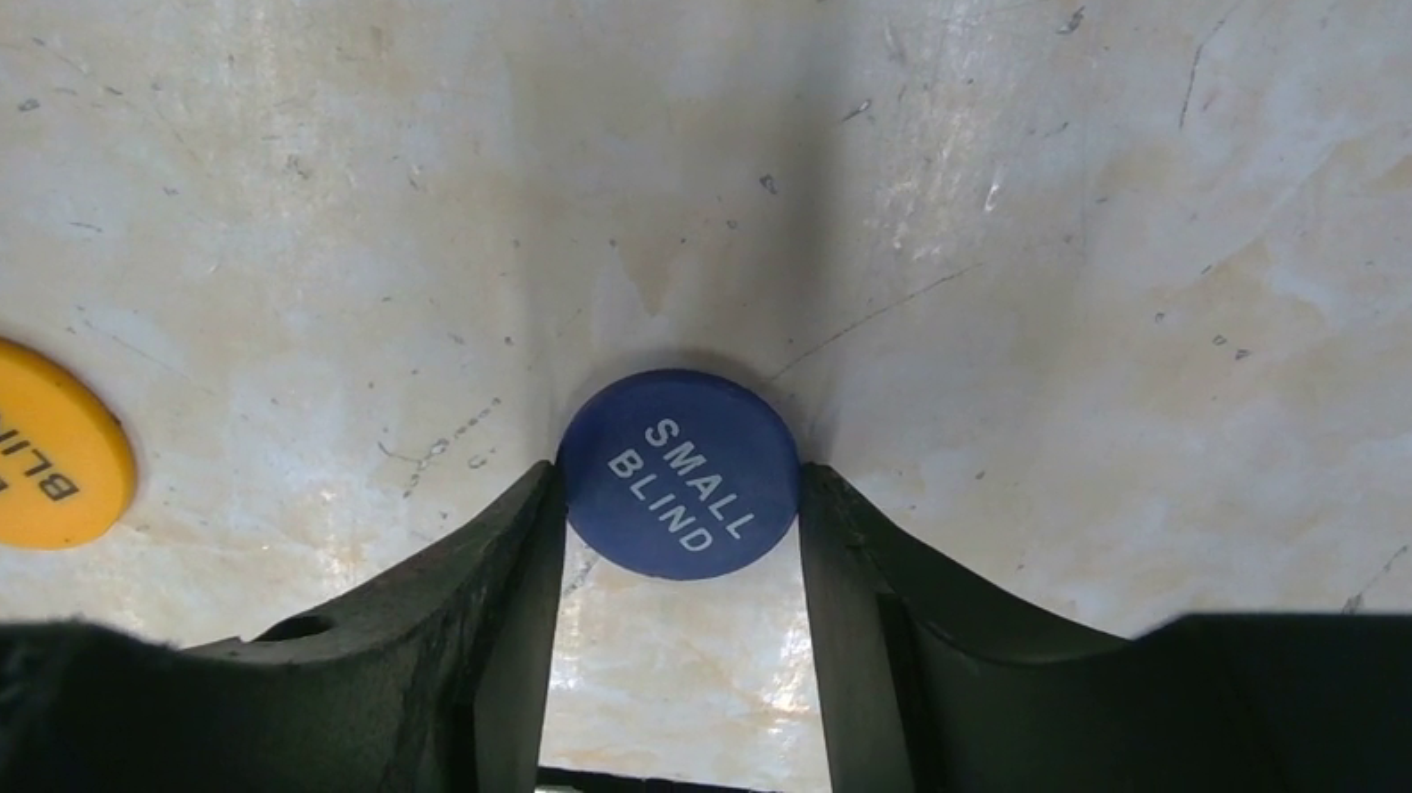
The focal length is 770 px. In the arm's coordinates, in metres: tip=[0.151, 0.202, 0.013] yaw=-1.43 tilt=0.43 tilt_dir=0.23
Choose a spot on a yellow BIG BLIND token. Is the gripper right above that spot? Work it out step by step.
Yellow BIG BLIND token: at (41, 444)
Spot straight below the gripper: (691, 476)
Error right in the image ≈ -0.125 m
Error up in the image ≈ 0.005 m
Image right, in the arm's axes = (cos(yaw), sin(yaw)) = (cos(-1.43), sin(-1.43)) = (0.140, -0.990)
Image up, in the arm's axes = (-sin(yaw), cos(yaw)) = (0.990, 0.140)
Move = error right × image right + error up × image up = -0.125 × (0.140, -0.990) + 0.005 × (0.990, 0.140) = (-0.013, 0.124) m
New position = tip + move = (0.151, 0.202) + (-0.013, 0.124) = (0.138, 0.326) m
Distance to move = √((-0.013)² + 0.124²) = 0.125 m
Lined up (within 0.02 m)? 0.125 ≥ 0.02, so no
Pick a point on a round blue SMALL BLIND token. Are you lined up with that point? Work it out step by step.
Round blue SMALL BLIND token: at (676, 449)
Spot straight below the gripper: (691, 476)
Error right in the image ≈ -0.002 m
Error up in the image ≈ 0.008 m
Image right, in the arm's axes = (cos(yaw), sin(yaw)) = (cos(-1.43), sin(-1.43)) = (0.140, -0.990)
Image up, in the arm's axes = (-sin(yaw), cos(yaw)) = (0.990, 0.140)
Move = error right × image right + error up × image up = -0.002 × (0.140, -0.990) + 0.008 × (0.990, 0.140) = (0.008, 0.003) m
New position = tip + move = (0.151, 0.202) + (0.008, 0.003) = (0.159, 0.205) m
Distance to move = √(0.008² + 0.003²) = 0.009 m
Lined up (within 0.02 m)? 0.009 < 0.02, so yes
